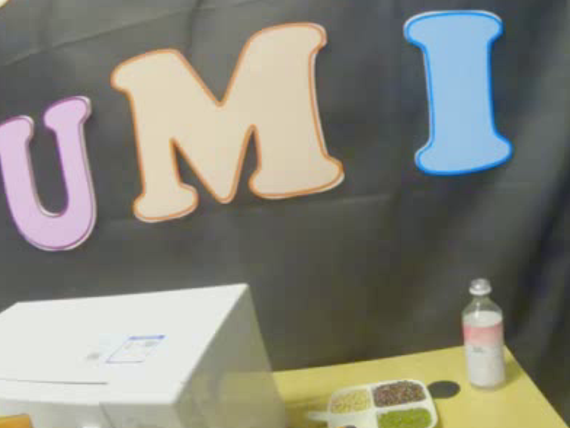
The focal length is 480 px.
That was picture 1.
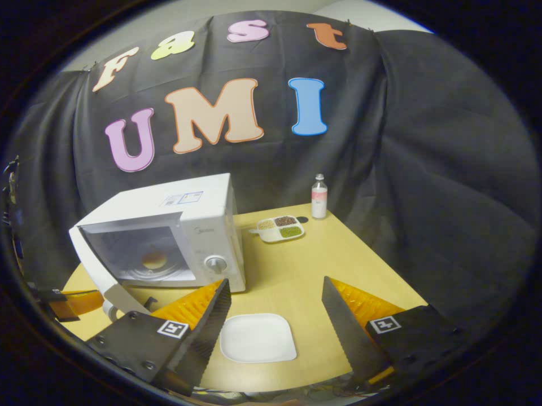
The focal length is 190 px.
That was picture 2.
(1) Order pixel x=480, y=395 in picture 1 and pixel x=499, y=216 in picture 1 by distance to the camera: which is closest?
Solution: pixel x=480, y=395 in picture 1
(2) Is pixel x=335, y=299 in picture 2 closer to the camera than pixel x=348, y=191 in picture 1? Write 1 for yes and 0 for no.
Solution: 1
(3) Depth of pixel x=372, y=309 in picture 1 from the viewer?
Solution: roughly 79.5 centimetres
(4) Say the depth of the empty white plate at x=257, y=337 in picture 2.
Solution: roughly 27.1 centimetres
